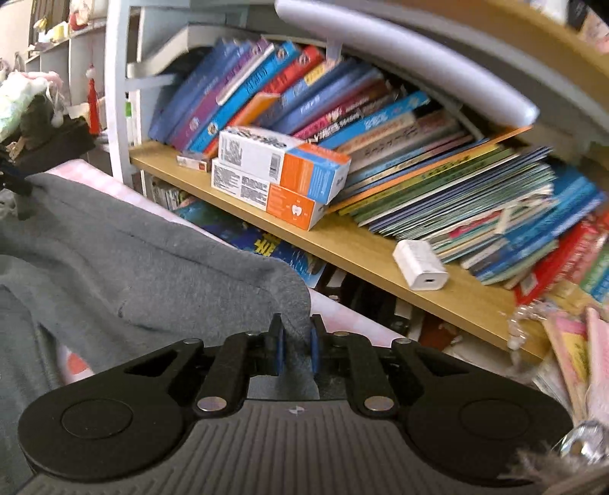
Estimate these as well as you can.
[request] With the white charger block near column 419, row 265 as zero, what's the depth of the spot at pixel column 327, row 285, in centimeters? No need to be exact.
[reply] By about 15 centimeters.
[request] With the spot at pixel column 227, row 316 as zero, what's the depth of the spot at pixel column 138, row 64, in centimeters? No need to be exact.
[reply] By about 17 centimeters.
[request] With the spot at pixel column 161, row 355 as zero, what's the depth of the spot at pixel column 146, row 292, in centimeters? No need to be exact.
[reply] By about 8 centimeters.
